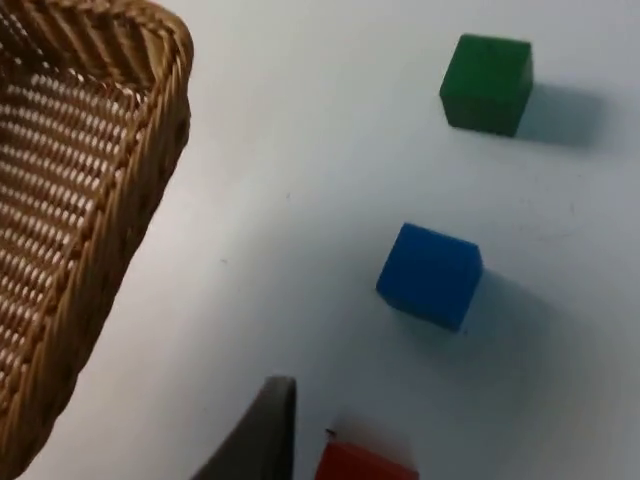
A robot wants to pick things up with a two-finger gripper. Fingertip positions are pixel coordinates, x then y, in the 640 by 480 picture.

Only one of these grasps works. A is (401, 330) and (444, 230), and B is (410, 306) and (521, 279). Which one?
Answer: A

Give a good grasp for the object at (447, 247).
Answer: [[373, 298], [493, 258]]

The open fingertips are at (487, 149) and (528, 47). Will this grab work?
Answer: Yes

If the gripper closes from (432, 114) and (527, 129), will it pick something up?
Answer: Yes

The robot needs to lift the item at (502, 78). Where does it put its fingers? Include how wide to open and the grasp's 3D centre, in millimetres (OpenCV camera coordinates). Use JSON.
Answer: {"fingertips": [[436, 86], [544, 100]], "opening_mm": 79, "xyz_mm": [124, -120, 449]}

